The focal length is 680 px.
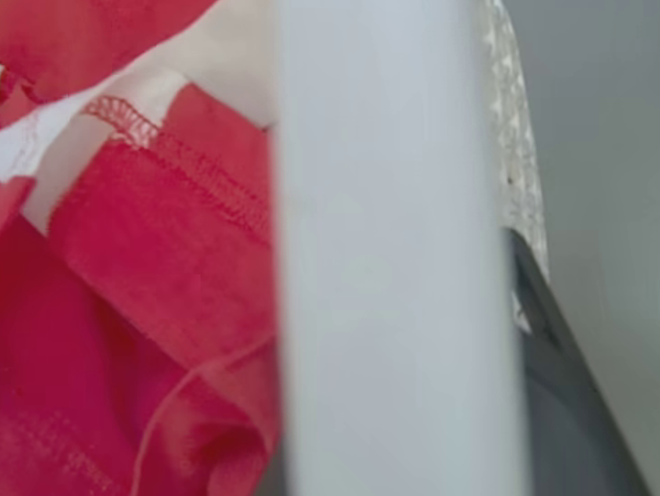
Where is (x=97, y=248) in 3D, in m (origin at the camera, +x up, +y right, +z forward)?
(0.000, -0.041, 0.129)

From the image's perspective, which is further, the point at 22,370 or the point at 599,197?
the point at 599,197

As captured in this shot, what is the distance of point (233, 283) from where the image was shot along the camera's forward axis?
0.123 meters

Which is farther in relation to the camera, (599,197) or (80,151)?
(599,197)

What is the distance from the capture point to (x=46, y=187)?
0.420ft

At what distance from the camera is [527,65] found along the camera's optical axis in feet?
0.593

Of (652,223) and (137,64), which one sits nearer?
(137,64)

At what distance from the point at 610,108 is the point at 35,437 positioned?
0.149 metres

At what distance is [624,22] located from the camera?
0.169m

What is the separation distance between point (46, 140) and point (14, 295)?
0.096ft

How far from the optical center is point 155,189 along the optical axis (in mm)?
125

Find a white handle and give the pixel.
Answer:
(379, 115)

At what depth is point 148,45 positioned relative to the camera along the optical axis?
163mm

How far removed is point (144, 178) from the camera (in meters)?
0.125

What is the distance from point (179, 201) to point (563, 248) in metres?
0.102

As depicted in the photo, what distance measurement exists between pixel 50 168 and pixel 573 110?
12.7 cm

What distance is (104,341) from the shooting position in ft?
0.447

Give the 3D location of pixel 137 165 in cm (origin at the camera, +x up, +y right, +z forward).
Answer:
(1.5, -3.3, 12.5)
